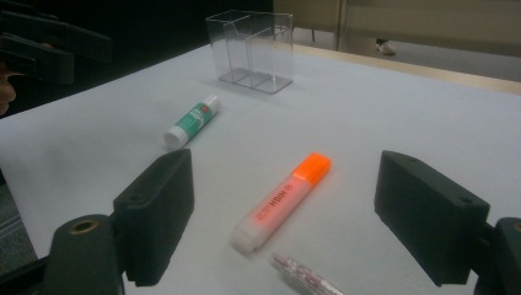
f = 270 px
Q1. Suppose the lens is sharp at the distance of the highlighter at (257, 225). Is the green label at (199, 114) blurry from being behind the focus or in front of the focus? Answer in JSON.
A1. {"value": "behind the focus"}

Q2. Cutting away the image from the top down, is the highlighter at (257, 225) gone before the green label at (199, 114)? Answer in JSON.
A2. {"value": "no"}

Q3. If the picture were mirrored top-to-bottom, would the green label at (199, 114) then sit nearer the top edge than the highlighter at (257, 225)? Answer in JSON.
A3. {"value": "no"}

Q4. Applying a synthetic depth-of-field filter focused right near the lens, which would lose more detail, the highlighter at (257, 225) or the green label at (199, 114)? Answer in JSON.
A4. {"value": "the green label"}

